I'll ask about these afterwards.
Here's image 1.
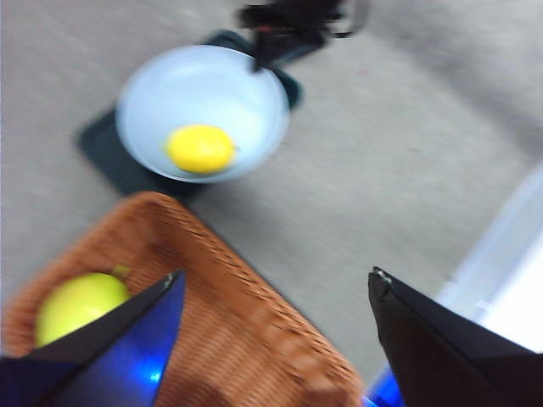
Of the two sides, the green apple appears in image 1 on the left.
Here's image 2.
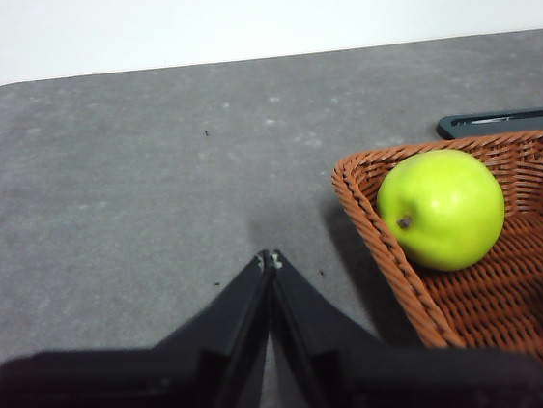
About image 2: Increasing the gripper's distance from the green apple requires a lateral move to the left.
